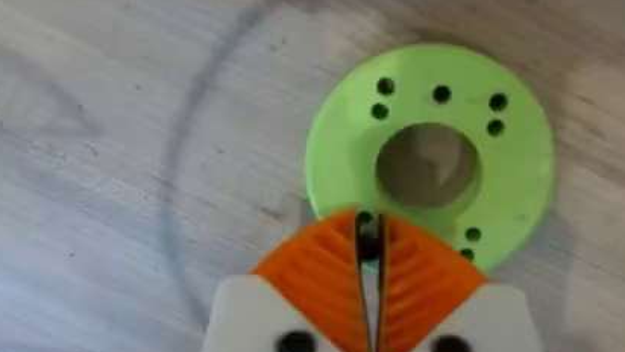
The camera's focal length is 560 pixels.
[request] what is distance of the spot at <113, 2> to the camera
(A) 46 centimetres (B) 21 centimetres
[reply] (B) 21 centimetres
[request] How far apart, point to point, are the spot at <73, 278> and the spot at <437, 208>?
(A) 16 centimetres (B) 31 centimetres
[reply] (A) 16 centimetres
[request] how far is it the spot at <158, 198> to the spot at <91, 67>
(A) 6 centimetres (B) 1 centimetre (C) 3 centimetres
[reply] (A) 6 centimetres
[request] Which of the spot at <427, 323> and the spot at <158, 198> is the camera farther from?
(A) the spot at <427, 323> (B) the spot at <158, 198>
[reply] (B) the spot at <158, 198>
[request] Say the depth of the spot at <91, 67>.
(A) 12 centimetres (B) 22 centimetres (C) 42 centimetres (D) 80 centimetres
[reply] (B) 22 centimetres
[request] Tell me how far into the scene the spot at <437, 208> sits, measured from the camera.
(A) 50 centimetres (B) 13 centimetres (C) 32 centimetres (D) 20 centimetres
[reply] (D) 20 centimetres
